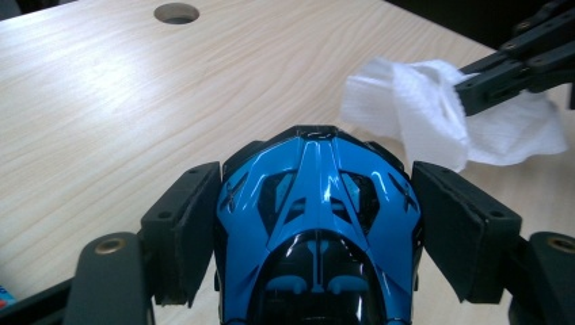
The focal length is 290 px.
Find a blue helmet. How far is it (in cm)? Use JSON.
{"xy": [318, 220], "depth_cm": 7.5}
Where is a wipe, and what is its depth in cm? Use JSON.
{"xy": [402, 103], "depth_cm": 18.4}
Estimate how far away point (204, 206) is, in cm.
7.9
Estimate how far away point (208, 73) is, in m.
0.274
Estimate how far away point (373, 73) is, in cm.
19.7
